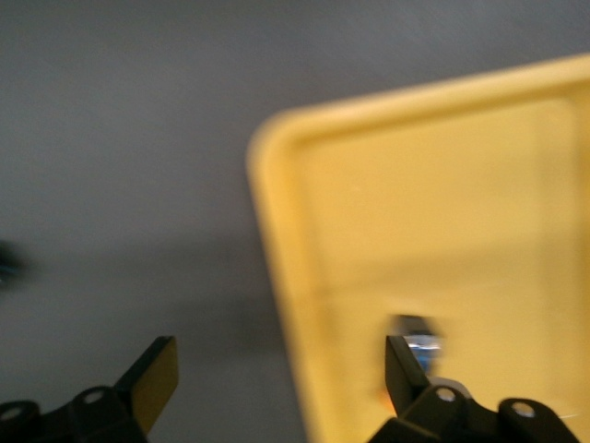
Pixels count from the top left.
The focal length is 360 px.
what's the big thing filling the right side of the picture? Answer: it's a yellow plastic tray with a raised rim and a rounded corner.
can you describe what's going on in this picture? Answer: a black two-fingered gripper reaches in from the bottom of the frame, over a yellow tray on a dark grey surface. a small, blurry object with dark and shiny parts is in the tray by the right finger, and part of something dark shows at the left edge. the whole view looks a bit blurred, as if the camera was moving.
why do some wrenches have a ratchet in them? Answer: it lets you keep turning a nut or bolt without lifting the wrench off and repositioning it each time.
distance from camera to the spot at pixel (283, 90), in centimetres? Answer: 26.8cm
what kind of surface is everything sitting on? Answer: it's a plain, dark grey surface.
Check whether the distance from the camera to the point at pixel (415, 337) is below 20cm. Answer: No
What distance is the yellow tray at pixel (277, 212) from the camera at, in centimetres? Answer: 25.6cm
